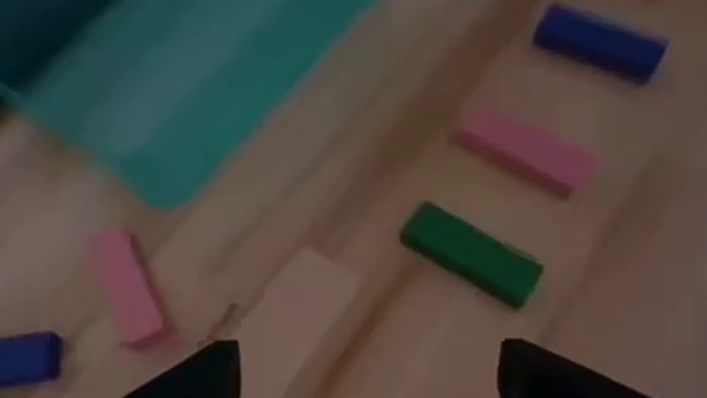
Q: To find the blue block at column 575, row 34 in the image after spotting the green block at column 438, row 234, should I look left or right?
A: right
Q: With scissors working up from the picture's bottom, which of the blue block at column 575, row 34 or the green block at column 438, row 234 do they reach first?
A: the green block
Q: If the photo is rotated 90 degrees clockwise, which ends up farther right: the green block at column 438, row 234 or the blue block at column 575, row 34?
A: the blue block
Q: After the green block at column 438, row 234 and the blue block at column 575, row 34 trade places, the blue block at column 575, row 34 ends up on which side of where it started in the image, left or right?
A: left
